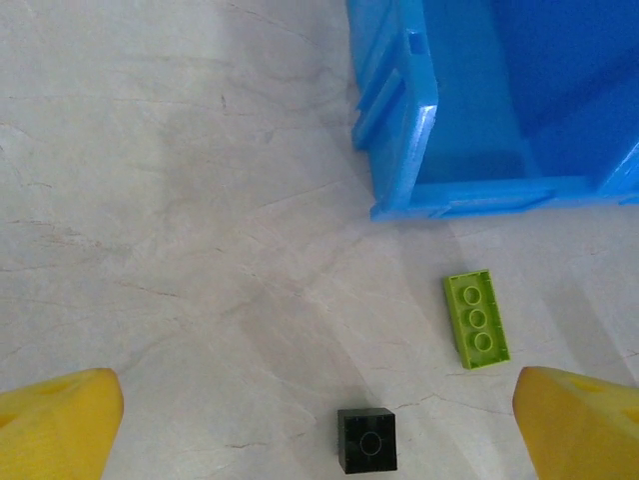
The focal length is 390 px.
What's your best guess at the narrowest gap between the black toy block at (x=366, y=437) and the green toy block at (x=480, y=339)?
Around 6 cm.
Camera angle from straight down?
Around 15 deg.
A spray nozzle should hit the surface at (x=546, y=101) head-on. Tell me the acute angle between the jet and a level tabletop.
Around 1 deg.
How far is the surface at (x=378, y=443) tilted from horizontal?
Around 3 deg.
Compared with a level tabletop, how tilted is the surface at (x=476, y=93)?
Around 1 deg.
